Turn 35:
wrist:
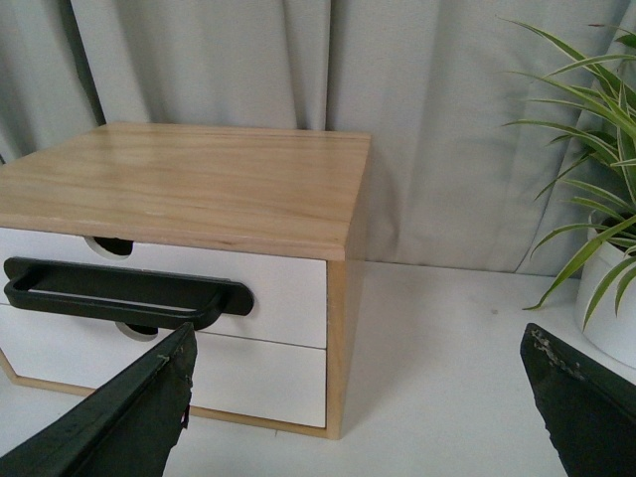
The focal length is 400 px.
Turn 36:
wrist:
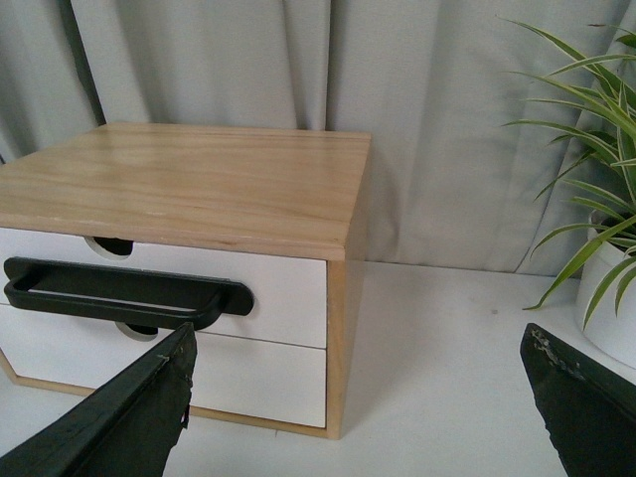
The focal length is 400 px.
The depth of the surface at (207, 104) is 20.5 inches.
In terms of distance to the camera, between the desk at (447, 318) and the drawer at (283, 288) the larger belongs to the desk.
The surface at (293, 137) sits 18.4 inches from the camera.
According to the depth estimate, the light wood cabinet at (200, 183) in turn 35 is 13.6 inches from the camera.
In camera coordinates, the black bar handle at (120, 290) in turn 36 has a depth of 11.5 inches.
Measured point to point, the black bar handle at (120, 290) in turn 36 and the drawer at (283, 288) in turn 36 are 4.8 inches apart.
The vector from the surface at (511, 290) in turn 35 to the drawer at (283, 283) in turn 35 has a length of 15.9 inches.
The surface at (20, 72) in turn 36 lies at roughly 20.8 inches from the camera.
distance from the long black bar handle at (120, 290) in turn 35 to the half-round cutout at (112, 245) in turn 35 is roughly 1.4 inches
